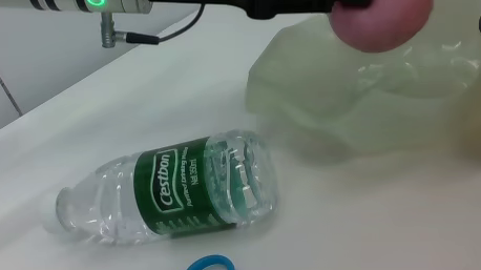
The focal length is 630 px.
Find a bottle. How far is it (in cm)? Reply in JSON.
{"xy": [212, 182], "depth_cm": 40.2}
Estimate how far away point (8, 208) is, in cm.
61.3
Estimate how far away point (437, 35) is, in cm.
51.0
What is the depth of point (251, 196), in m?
0.399
